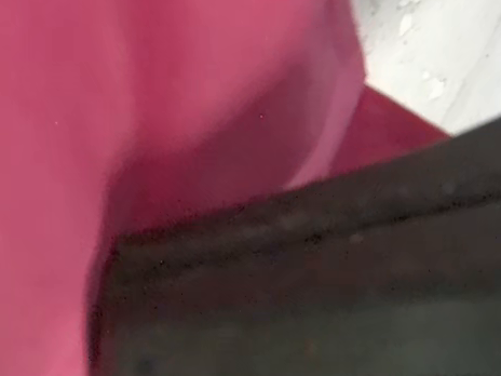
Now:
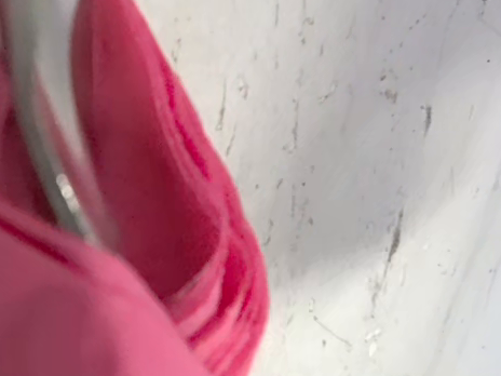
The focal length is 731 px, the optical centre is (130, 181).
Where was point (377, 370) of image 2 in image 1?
[407, 56]
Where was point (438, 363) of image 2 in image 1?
[483, 70]
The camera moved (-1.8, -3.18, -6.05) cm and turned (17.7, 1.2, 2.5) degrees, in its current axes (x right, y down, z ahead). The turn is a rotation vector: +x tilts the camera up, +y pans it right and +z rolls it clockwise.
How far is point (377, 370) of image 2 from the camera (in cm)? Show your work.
In image 1: (407, 56)
Lens distortion: small, but non-square pixels can throw off triangulation
Depth ≈ 22.2 cm
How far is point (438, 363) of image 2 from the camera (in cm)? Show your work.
In image 1: (483, 70)
Lens distortion: small, but non-square pixels can throw off triangulation
Depth ≈ 27.1 cm
